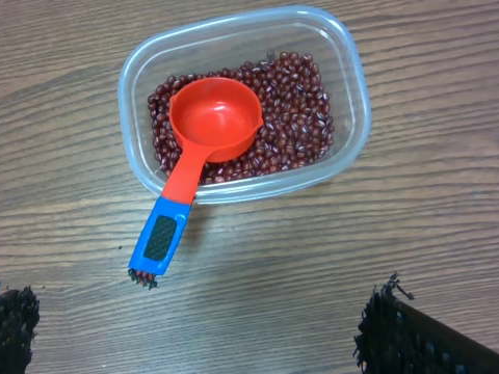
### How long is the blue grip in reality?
Looks like 4.3 cm.

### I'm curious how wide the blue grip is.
It's about 2.3 cm across.

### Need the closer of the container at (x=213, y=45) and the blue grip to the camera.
The blue grip is nearer.

